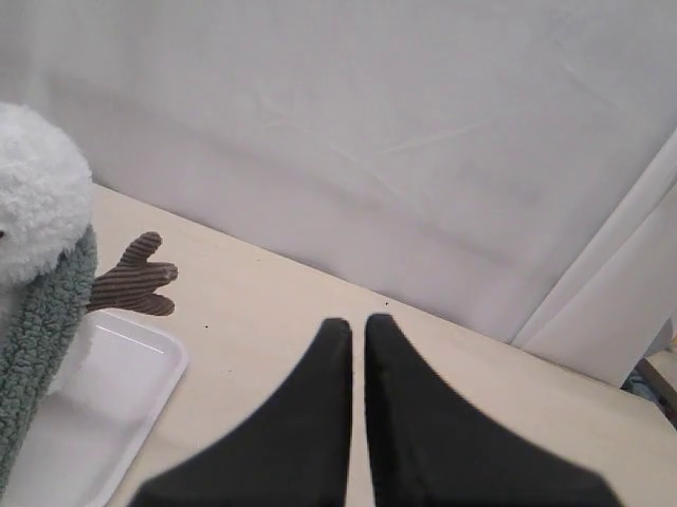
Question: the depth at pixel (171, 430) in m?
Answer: It's about 0.385m away.

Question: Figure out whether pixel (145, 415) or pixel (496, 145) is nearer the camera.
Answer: Pixel (145, 415).

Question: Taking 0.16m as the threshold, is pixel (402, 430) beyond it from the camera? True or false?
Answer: False.

